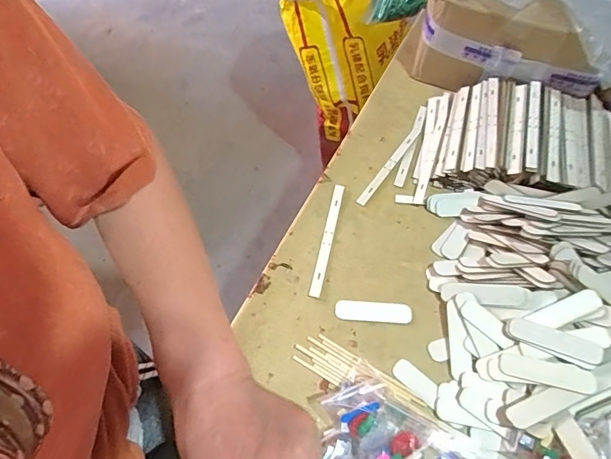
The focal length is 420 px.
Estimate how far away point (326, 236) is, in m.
0.633
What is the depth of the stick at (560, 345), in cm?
51.7
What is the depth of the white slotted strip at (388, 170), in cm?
70.4
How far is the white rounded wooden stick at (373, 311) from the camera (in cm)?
57.8
